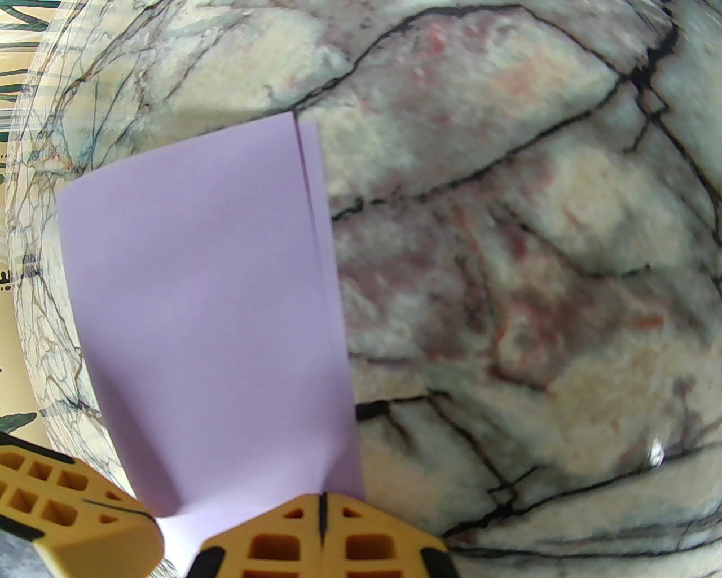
The photo places the surface at (463, 275) at a depth of 0.064 m.
The camera sees the surface at (382, 378) at a depth of 0.077 m.
Measured point to point, the surface at (409, 284) and the surface at (183, 411) are 0.069 m apart.
The estimated depth of the surface at (183, 411) from the camera is 0.095 m.
The depth of the surface at (394, 288) is 0.072 m.
